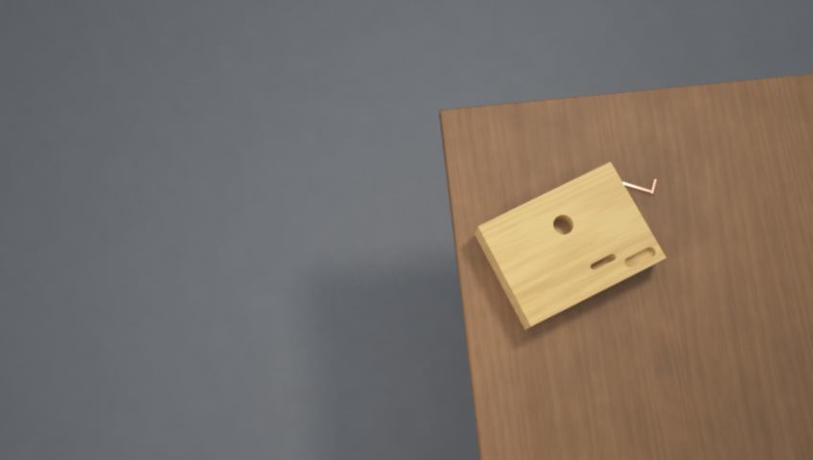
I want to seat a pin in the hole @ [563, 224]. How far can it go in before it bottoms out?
~3.0 cm
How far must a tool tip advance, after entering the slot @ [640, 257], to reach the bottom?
~1.0 cm
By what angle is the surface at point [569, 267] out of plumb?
~90 deg
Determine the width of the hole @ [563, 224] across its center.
~2.8 cm
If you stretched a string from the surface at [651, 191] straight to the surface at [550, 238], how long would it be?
~18.2 cm
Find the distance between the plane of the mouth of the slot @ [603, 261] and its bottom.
~1.8 cm
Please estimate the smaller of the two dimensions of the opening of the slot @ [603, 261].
~0.9 cm
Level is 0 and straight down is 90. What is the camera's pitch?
~78 deg
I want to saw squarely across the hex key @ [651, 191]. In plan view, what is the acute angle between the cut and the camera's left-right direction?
~72 deg
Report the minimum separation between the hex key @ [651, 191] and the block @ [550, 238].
~0.7 cm
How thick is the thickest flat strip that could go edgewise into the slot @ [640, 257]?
~1.4 cm
